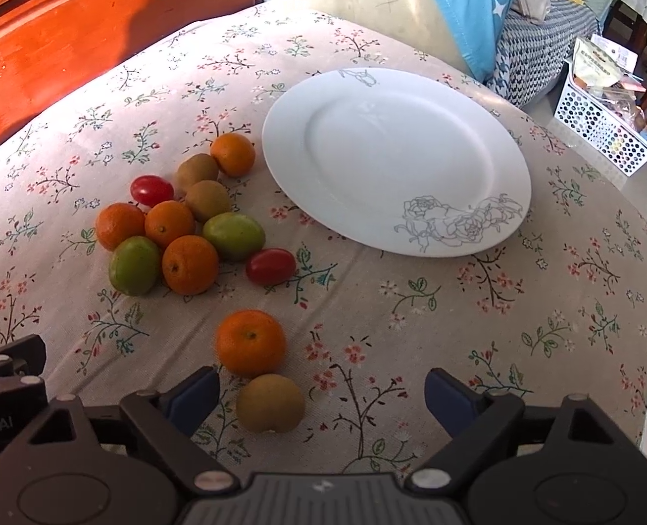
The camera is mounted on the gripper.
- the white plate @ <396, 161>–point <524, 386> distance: 17cm
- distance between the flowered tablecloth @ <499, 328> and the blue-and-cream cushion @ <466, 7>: 31cm
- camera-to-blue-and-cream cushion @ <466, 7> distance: 28cm
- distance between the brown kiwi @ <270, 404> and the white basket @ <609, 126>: 124cm
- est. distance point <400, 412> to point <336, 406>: 3cm
